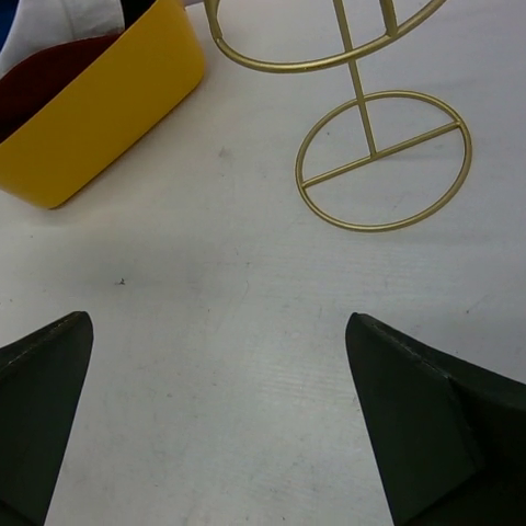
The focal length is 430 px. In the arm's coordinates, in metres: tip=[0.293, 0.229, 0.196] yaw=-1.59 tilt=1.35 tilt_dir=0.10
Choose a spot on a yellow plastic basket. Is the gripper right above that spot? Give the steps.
Yellow plastic basket: at (149, 70)
Where the gripper would land: (337, 397)
Offset right in the image ≈ -0.141 m
Offset up in the image ≈ 0.328 m
Image right, in the arm's axes = (cos(yaw), sin(yaw)) = (cos(-1.59), sin(-1.59)) = (-0.019, -1.000)
Image up, in the arm's axes = (-sin(yaw), cos(yaw)) = (1.000, -0.019)
Move = offset right × image right + offset up × image up = -0.141 × (-0.019, -1.000) + 0.328 × (1.000, -0.019) = (0.331, 0.135) m
Goal = tip + move = (0.293, 0.229) + (0.331, 0.135) = (0.624, 0.364) m
Length of the move = √(0.331² + 0.135²) = 0.357 m
Lined up (within 0.02 m)? 0.357 ≥ 0.02, so no
